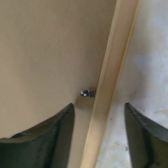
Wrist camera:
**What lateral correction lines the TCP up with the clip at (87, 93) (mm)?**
12 millimeters to the left

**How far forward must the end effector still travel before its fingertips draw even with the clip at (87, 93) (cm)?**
around 1.2 centimeters

